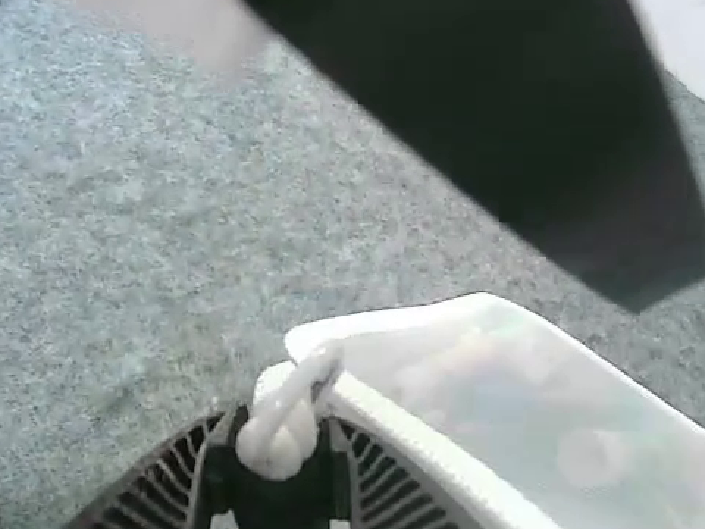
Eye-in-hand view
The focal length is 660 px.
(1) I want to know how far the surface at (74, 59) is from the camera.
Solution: ~40.1 cm
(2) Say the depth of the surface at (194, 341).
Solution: ~29.9 cm
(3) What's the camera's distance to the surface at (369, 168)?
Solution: ~39.2 cm
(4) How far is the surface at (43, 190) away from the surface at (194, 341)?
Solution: ~11.9 cm
